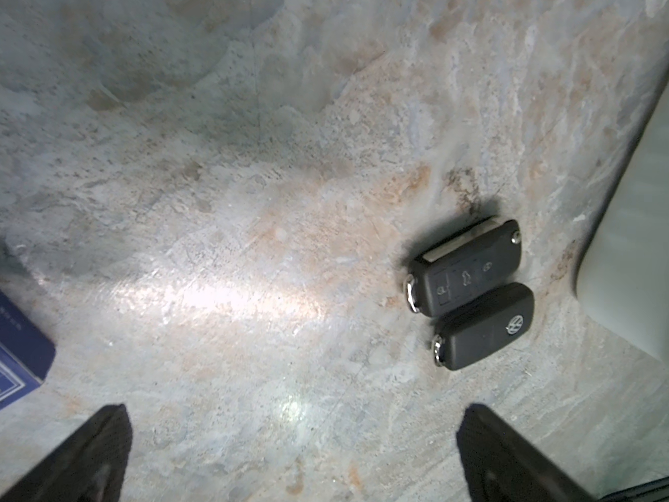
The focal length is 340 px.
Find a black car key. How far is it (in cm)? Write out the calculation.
Location: (480, 328)
Endpoints: (434, 353), (533, 299)
Size in the image = sqrt((533 - 434)**2 + (353 - 299)**2) = 113 px
Real size ~ 6.7 cm
Depth = focal length * real size / size in the image = 340 * 6.7 / 113 = 20.2 cm
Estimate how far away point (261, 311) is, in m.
0.153
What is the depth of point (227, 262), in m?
0.140
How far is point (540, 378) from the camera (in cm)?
26.0
